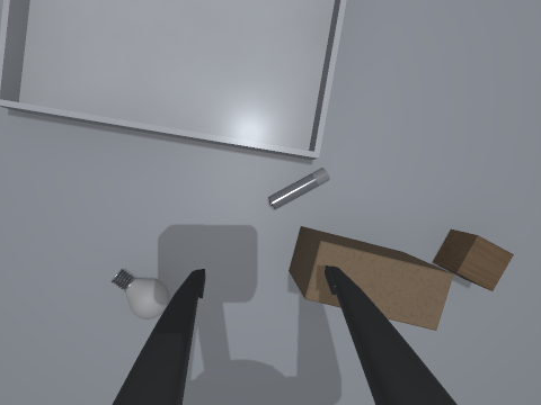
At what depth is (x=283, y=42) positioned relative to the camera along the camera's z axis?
224 mm

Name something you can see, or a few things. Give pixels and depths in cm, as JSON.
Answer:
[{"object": "battery", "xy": [299, 188], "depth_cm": 22.5}, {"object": "box", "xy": [374, 275], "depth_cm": 18.6}, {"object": "cube", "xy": [472, 259], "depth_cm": 22.3}, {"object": "bulb", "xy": [143, 295], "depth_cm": 20.4}]

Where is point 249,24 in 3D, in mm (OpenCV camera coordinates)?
(-15, -123, 220)

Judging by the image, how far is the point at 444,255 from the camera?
24.1 centimetres

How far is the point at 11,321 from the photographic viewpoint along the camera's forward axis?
0.220 m

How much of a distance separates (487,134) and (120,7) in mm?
275

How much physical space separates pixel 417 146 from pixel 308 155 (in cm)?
8.8

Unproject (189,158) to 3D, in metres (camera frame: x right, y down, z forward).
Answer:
(-0.058, -0.032, 0.225)

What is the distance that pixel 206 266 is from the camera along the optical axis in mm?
232

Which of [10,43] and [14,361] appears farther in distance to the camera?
[14,361]

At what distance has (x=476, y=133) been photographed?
247 mm

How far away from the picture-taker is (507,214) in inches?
10.01

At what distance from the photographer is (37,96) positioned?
0.208m

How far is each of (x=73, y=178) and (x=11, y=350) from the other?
0.135 metres

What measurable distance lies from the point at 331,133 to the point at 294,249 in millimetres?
88

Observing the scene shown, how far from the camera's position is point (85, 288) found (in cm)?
22.4
